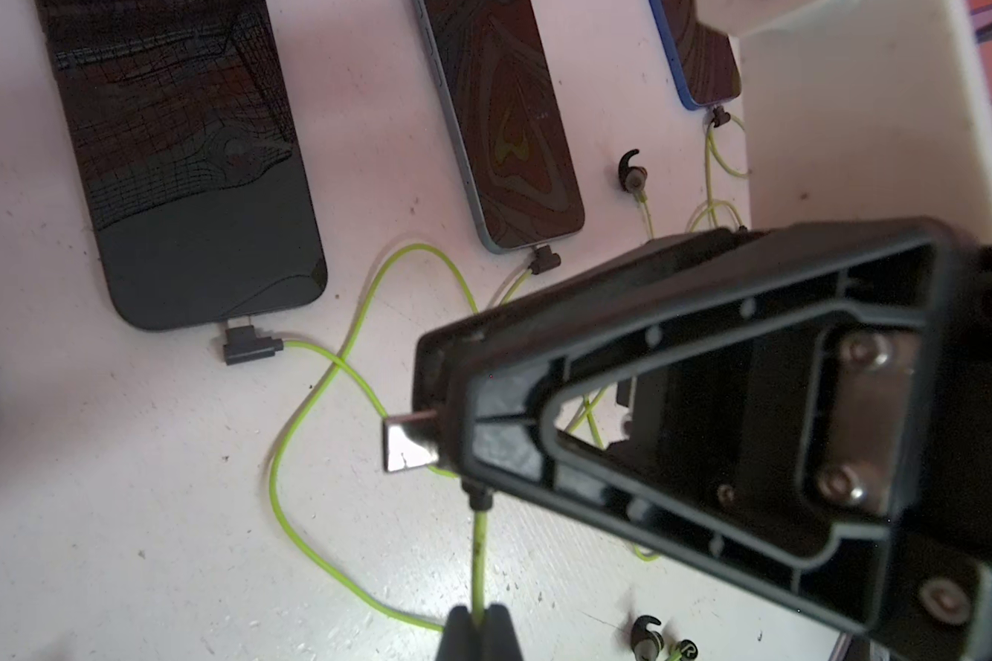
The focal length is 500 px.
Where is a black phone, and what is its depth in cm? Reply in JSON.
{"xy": [153, 12], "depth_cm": 17.5}
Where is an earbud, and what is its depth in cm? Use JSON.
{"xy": [644, 637], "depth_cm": 26.4}
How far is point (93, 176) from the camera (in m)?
0.16
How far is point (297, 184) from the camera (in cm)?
19.5
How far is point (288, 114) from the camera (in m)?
0.20
